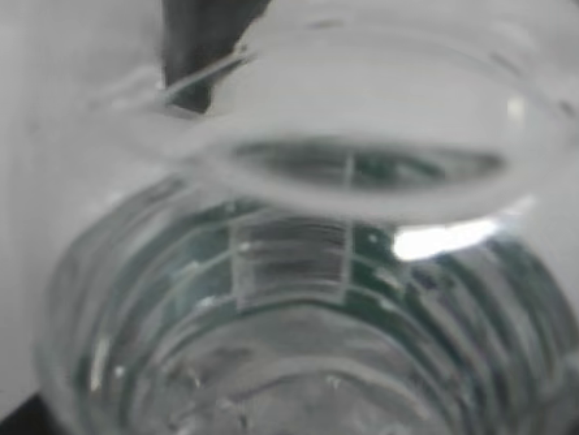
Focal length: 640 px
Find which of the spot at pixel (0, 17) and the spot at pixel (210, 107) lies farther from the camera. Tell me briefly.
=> The spot at pixel (0, 17).
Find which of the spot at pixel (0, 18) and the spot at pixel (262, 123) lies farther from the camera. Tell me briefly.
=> The spot at pixel (0, 18).
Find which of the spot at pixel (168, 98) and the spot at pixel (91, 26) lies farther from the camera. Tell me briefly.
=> The spot at pixel (91, 26).
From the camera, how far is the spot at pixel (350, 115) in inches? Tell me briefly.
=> 12.1 inches.
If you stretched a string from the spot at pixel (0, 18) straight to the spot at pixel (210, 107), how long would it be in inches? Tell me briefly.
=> Approximately 5.8 inches.
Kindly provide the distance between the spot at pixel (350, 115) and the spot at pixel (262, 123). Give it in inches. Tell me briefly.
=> Somewhere around 1.8 inches.
